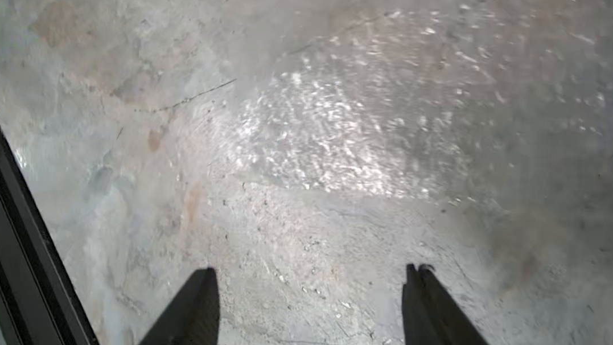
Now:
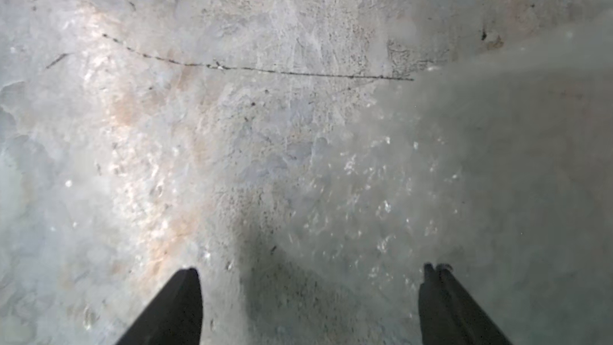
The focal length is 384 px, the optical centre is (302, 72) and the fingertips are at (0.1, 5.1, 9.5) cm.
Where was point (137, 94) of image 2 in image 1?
[157, 132]
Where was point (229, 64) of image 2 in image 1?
[192, 96]
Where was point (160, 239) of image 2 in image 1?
[187, 202]
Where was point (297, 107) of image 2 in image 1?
[230, 102]
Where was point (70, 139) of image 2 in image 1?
[136, 168]
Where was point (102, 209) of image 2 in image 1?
[159, 197]
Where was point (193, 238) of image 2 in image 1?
[202, 195]
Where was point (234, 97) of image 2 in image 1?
[199, 112]
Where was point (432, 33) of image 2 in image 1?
[285, 25]
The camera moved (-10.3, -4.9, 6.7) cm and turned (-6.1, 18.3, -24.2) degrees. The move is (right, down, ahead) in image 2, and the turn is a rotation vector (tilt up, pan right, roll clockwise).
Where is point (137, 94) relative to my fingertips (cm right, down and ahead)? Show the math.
Same point in image 1: (157, 132)
Lens distortion: small
With the camera's turn undone = (157, 132) rotated by (6.1, -18.3, 24.2) degrees = (-11, -7)
Parallax in x = -11 - 137 = -148 px
Pixels from centre = -11 - 302 = -313 px
Depth = (focal length × move right - pixels from centre × move ahead) / parallax = (384 × (-10.3) - (-313) × 6.7) / (-148) = (-3955.2 - (-2097.1)) / (-148) = -1858.1 / (-148) = 12.6 cm
Right of the camera = (x - centre x) × depth / focal length = (137 - 302) × 12.6 / 384 = -5.4 cm
Down from the camera = (y - centre y) × depth / focal length = (94 - 72) × 12.6 / 384 = 0.7 cm
From the fingertips = (right, down, depth) - fingertips = (-5.4, 0.7, 12.6) - (0.1, 5.1, 9.5) = (-5.5, -4.4, 3.1) cm
Between the fingers? no
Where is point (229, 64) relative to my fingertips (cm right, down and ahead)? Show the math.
Same point in image 1: (192, 96)
Lens distortion: small
With the camera's turn undone = (192, 96) rotated by (6.1, -18.3, 24.2) degrees = (52, -27)
Parallax in x = 52 - 229 = -177 px
Pixels from centre = 52 - 302 = -250 px
Depth = (focal length × move right - pixels from centre × move ahead) / parallax = (384 × (-10.3) - (-250) × 6.7) / (-177) = (-3955.2 - (-1675)) / (-177) = -2280.2 / (-177) = 12.9 cm
Right of the camera = (x - centre x) × depth / focal length = (229 - 302) × 12.9 / 384 = -2.5 cm
Down from the camera = (y - centre y) × depth / focal length = (64 - 72) × 12.9 / 384 = -0.3 cm
From the fingertips = (right, down, depth) - fingertips = (-2.5, -0.3, 12.9) - (0.1, 5.1, 9.5) = (-2.6, -5.4, 3.4) cm
Between the fingers? no
